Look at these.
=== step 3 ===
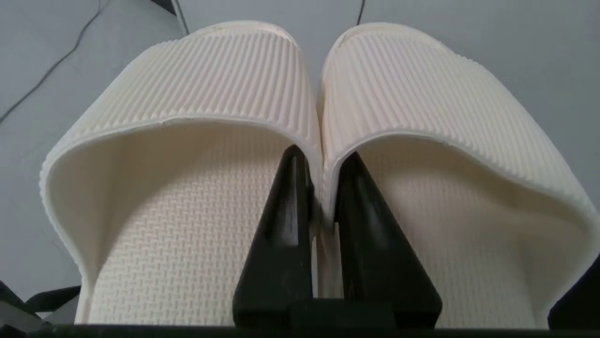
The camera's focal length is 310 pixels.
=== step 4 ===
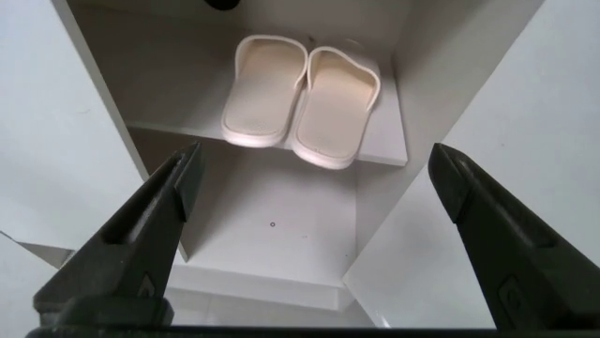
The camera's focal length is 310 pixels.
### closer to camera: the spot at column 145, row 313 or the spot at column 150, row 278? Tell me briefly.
The spot at column 145, row 313.

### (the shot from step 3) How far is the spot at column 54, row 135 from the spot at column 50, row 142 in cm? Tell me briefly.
About 1.9cm, straight-line.

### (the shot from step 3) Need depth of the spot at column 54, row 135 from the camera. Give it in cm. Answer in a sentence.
Its depth is about 75.4cm.

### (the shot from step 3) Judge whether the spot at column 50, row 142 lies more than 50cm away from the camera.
yes

